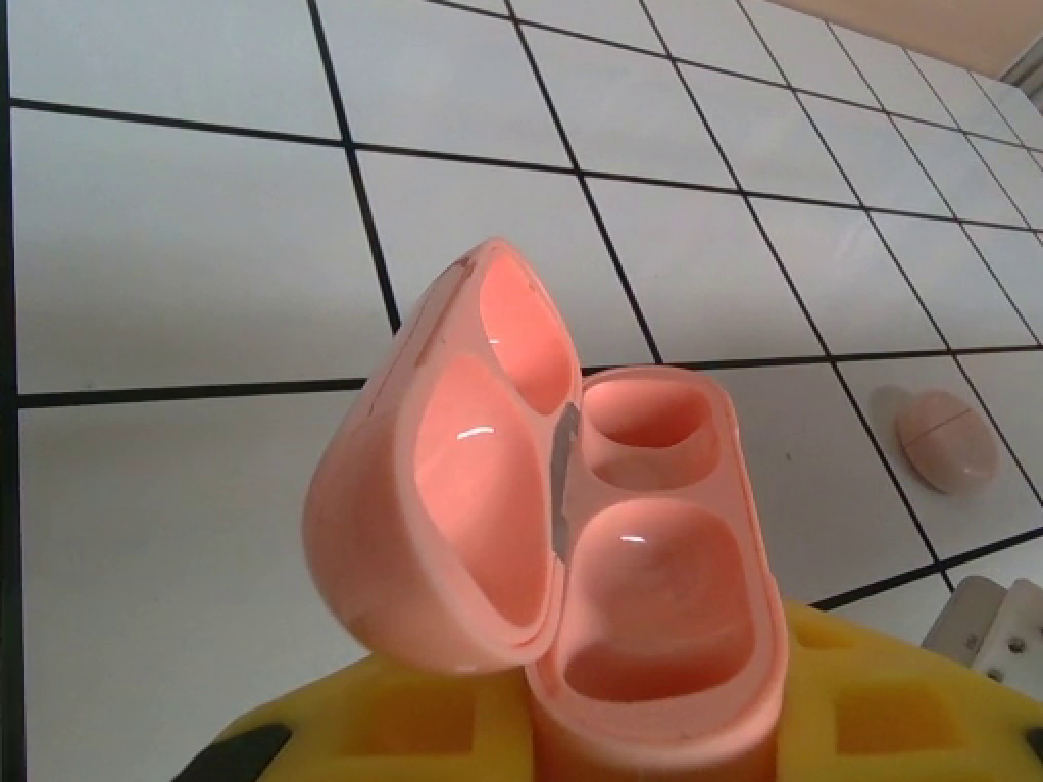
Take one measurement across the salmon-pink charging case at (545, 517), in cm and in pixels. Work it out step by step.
Actual size ≈ 4.0 cm
Edges: (361, 394), (782, 675)
Size in pixels = √((782 - 361)² + (675 - 394)²) = 506 px
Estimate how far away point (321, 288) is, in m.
0.252
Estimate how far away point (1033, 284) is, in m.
0.539
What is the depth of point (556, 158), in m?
0.349
